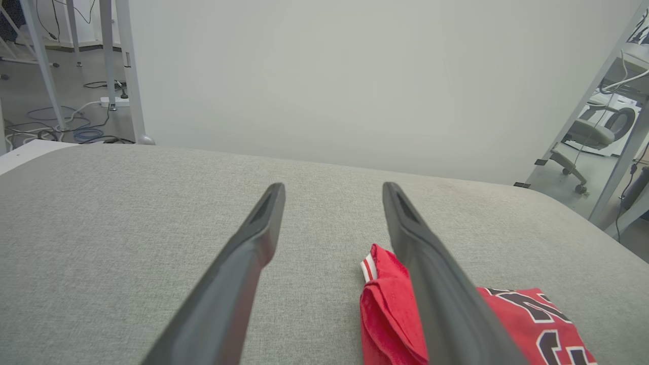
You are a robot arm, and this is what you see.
Query: Along the viewing direction, how far away is the spot at (98, 267) in mm? Number only.
Result: 213
Query: Estimate the camera's range to the garment at pixel (385, 315). Report lengths in mm. Number only.
Result: 178
Query: depth of the spot at (522, 326)
Report lengths in mm. Number only.
Result: 202
Query: Assess if the spot at (295, 134) is at a larger distance from the camera than the spot at (353, 237). Write 1 for yes and 0 for no.
Result: 1
Query: Please tell me the depth of the spot at (389, 334) as seen from the camera. Report lengths in mm. Number only.
Result: 178
Query: How far is the garment at pixel (385, 315) away from the spot at (386, 39) in mm? Number only.
Result: 581
Query: At what distance from the camera does the spot at (292, 121) appear in mm? Number only.
Result: 669
Query: Determine whether the spot at (386, 39) is located at a distance greater than 240 millimeters from the camera. Write 1 for yes and 0 for no.
Result: 1
